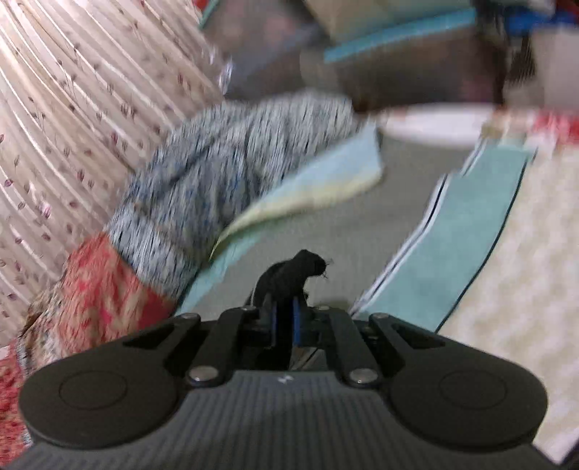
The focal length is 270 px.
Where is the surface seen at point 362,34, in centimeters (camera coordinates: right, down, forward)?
(15.8, -39.7, 42.9)

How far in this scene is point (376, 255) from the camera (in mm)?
289

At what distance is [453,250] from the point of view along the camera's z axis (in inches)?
8.88

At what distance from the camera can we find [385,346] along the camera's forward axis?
0.225 ft

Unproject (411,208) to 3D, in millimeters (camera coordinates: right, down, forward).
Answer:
(150, -24, 297)

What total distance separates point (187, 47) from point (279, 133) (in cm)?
81.4

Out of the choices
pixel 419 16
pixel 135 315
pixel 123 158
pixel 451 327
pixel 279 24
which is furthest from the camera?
pixel 123 158

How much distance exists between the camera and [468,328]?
0.557ft

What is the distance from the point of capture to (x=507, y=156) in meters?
0.231

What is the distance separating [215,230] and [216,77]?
32.41 inches

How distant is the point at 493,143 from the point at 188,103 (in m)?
1.066

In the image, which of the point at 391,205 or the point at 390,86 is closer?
the point at 391,205

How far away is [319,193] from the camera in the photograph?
43.9 centimetres

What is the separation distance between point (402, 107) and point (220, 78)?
0.863m

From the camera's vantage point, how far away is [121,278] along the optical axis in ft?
1.584

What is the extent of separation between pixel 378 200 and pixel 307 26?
49.0 centimetres

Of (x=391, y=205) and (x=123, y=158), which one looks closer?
(x=391, y=205)

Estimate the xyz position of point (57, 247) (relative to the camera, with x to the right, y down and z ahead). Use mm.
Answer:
(-865, 72, 749)

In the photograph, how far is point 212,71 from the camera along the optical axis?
1005mm

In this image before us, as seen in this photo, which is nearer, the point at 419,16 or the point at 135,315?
the point at 419,16

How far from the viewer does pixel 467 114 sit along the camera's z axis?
13.10 inches

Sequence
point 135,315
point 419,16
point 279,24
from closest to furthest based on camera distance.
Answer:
point 419,16
point 135,315
point 279,24

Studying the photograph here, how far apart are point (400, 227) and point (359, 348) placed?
0.254m
